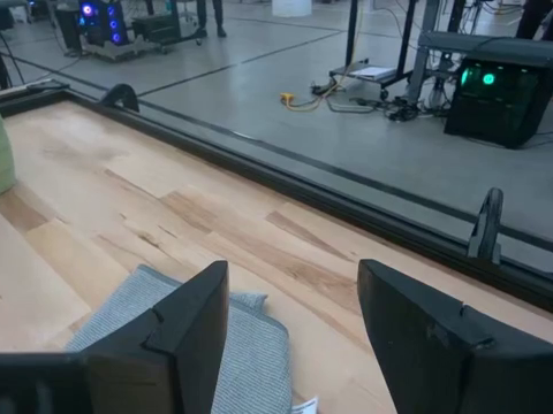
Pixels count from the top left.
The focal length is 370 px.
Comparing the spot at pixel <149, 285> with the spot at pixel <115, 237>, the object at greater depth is the spot at pixel <115, 237>.
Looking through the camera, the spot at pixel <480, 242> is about 32.0 cm away.
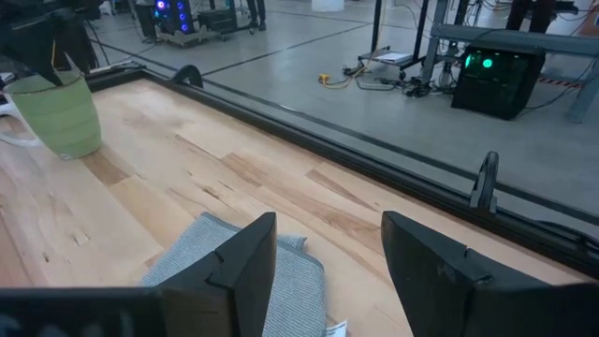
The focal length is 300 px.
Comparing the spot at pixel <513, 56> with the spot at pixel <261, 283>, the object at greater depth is the spot at pixel <513, 56>.
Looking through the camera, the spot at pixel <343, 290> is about 25.5 cm away.
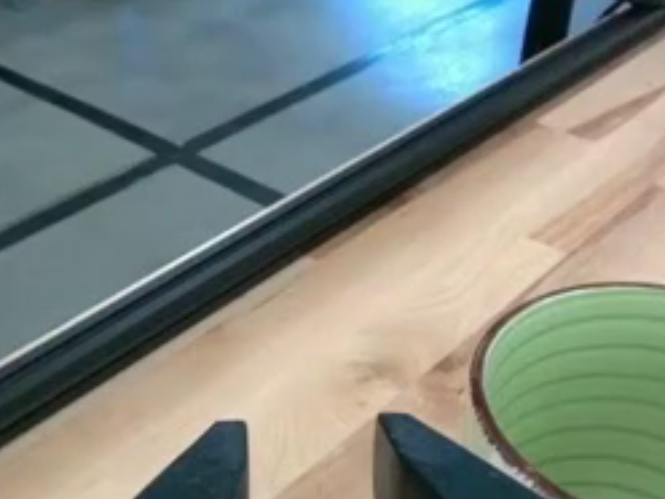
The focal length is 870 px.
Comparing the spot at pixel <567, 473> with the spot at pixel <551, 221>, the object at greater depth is the spot at pixel <551, 221>.
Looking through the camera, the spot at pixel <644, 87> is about 60.5 cm away.
